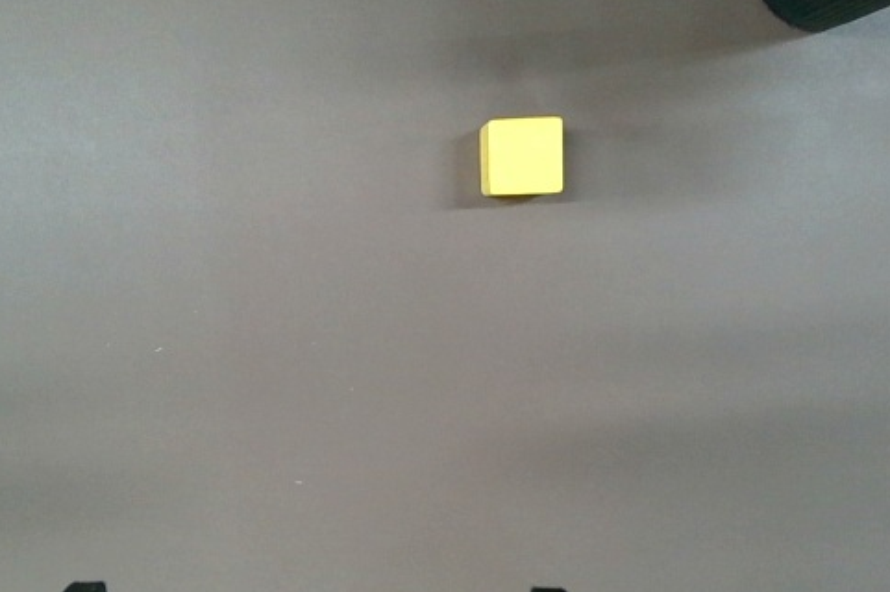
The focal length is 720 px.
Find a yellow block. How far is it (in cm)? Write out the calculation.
Location: (522, 148)
Edges: (482, 156), (563, 156)
Span in the image = 563 - 482 = 81 px
True span ≈ 5.4 cm
Distance from the camera = focal length * true span / span in the image = 720 * 5.4 / 81 = 48.0 cm
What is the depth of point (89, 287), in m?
0.55
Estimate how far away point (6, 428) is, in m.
0.58
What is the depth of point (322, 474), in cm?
57.7
